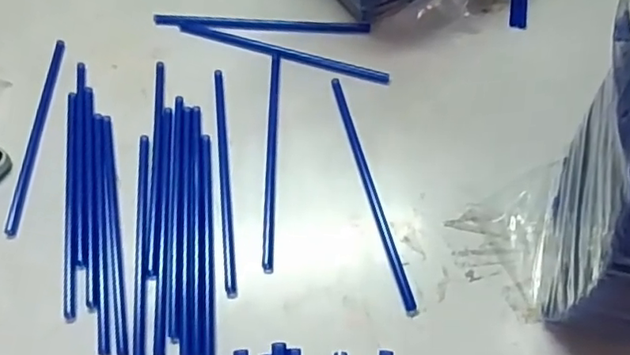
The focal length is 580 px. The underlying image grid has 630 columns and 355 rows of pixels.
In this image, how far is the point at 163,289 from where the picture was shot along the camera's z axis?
0.456 metres

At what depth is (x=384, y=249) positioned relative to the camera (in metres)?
0.462

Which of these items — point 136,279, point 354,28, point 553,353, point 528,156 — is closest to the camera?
point 553,353

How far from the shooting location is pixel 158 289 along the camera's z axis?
45.7 centimetres

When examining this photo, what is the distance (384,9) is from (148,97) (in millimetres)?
268

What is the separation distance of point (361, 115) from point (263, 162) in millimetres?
104

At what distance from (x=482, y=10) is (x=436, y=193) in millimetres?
247

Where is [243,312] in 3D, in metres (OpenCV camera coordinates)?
(-0.055, 0.104, 0.445)

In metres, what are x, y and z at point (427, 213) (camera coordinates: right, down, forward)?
(0.095, 0.030, 0.487)

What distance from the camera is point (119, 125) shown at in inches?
22.32

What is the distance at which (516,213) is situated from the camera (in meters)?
0.468

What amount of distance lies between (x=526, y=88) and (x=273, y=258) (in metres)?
0.295

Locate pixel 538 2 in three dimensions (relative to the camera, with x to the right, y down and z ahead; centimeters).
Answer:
(24.2, -18.9, 62.8)

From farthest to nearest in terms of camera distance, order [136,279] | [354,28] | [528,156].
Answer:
[354,28]
[528,156]
[136,279]

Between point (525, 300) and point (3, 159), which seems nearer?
point (525, 300)

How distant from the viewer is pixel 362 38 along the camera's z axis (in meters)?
0.620

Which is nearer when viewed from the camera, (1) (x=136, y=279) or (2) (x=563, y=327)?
(2) (x=563, y=327)

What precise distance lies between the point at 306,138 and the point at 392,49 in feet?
0.474

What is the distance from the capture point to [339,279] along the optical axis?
1.495 ft

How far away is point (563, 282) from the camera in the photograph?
1.384ft

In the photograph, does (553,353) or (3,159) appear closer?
(553,353)

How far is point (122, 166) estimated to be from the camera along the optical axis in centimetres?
53.6

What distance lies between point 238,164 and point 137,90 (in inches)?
6.02
